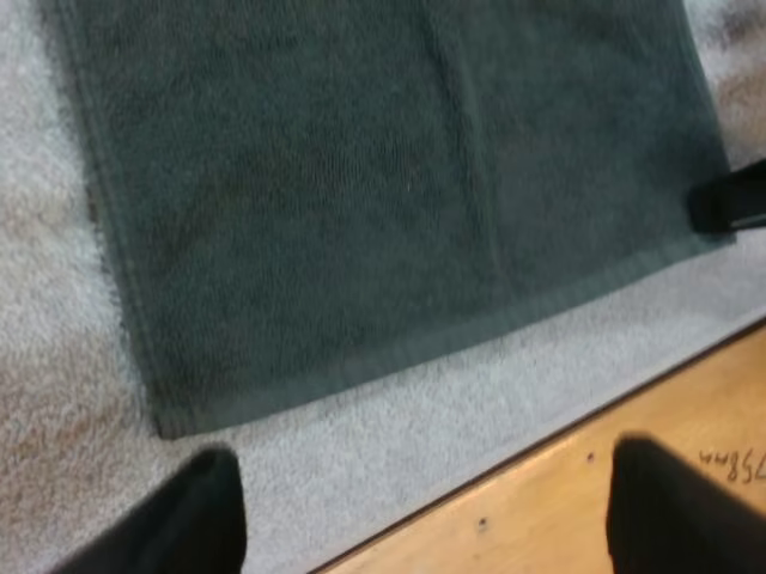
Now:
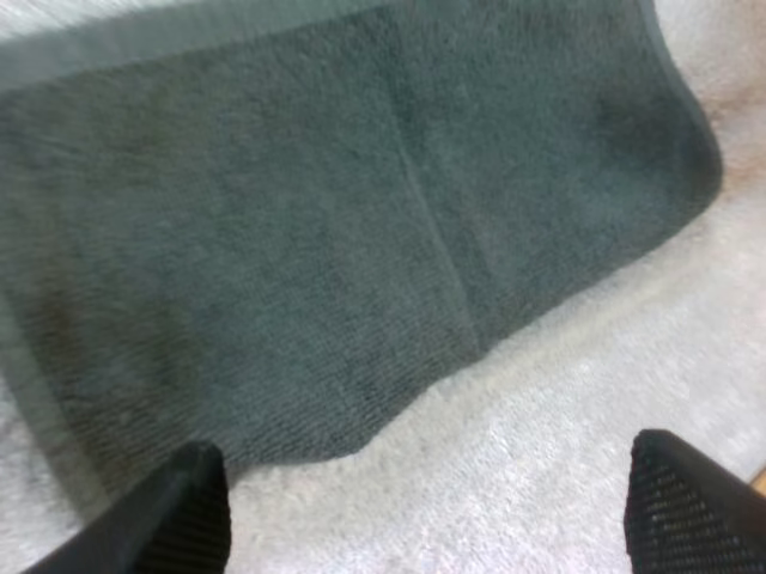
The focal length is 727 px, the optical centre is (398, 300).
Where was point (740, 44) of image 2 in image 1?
out of view
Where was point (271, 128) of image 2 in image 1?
out of view
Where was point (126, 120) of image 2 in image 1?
out of view
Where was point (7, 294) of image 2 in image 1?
out of view
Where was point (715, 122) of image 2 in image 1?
out of view
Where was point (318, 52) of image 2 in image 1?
out of view
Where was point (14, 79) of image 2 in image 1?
out of view
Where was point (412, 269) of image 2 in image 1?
out of view
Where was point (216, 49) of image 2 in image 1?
out of view
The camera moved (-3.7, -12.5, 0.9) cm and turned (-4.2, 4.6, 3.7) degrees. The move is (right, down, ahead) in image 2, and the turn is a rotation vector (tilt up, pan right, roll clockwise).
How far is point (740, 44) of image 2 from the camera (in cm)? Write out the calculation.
In image 1: out of view, so can't triangulate
Depth ≈ 38.3 cm
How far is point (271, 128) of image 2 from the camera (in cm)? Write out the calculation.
In image 1: out of view, so can't triangulate
Depth ≈ 22.4 cm
